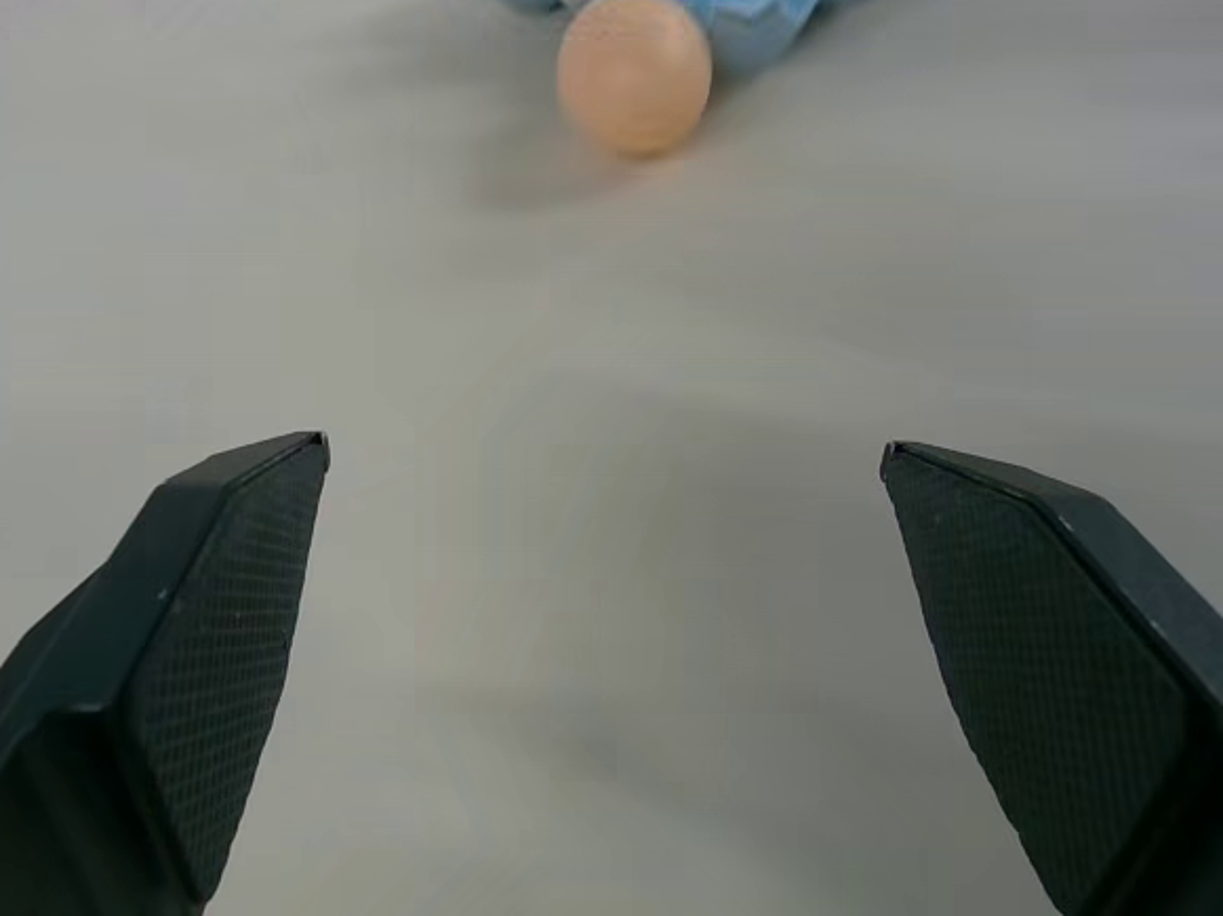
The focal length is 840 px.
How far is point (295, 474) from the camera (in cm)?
9.1
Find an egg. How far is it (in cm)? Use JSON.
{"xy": [636, 62], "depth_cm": 20.9}
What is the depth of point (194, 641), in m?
0.066
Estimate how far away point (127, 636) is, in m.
0.060
